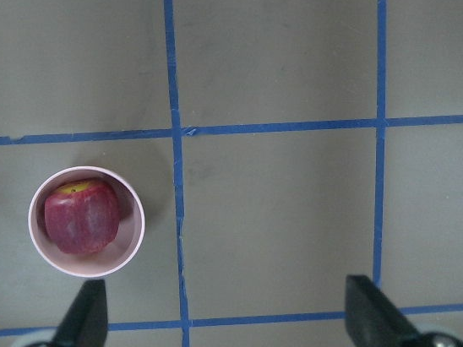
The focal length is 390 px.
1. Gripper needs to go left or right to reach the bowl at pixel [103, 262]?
left
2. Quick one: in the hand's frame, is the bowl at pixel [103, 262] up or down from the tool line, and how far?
96 mm down
